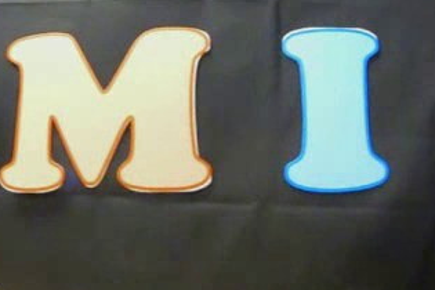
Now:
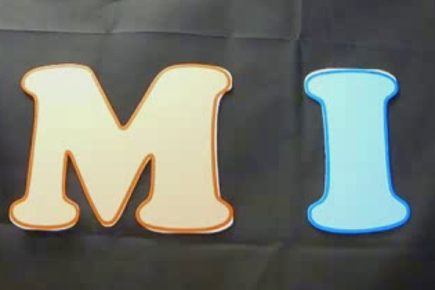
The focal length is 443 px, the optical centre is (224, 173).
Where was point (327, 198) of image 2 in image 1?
[305, 156]
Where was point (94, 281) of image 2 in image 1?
[79, 241]
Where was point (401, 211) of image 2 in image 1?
[380, 171]
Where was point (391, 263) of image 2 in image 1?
[371, 222]
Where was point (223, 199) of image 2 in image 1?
[201, 158]
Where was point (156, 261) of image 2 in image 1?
[138, 220]
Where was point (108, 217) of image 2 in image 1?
[91, 178]
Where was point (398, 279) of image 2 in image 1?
[379, 239]
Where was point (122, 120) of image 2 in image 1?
[103, 84]
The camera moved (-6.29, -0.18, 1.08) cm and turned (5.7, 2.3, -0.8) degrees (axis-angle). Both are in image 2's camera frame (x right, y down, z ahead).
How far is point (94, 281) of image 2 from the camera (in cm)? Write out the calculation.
Match in image 1: (79, 241)
Lens distortion: too large to triangulate
Estimated depth ≈ 66.9 cm
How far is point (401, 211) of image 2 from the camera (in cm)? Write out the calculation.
Match in image 1: (380, 171)
Lens distortion: too large to triangulate
Estimated depth ≈ 68.7 cm
